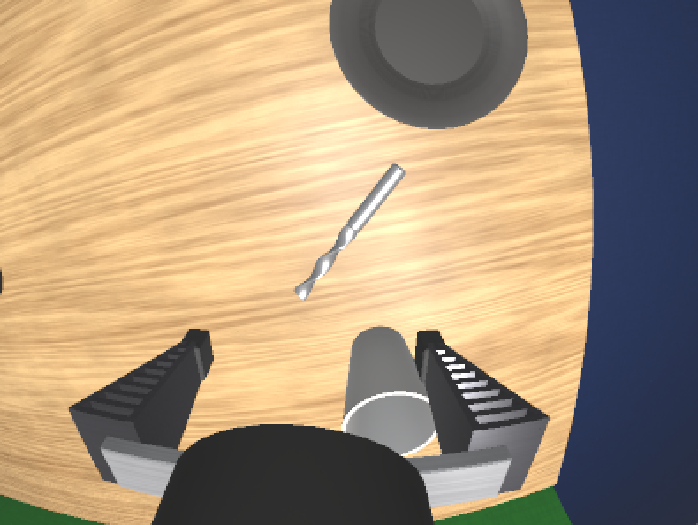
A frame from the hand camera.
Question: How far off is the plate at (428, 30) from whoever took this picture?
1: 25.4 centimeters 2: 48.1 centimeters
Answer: 1

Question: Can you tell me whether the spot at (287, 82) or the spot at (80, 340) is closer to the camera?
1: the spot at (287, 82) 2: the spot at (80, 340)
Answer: 1

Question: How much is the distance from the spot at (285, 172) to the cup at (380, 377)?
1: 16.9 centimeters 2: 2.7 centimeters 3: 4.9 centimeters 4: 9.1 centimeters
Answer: 1

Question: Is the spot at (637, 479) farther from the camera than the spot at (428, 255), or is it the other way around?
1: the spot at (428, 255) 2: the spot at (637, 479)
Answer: 2

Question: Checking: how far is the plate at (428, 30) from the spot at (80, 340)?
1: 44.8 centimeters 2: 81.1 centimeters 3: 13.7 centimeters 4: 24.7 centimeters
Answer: 1

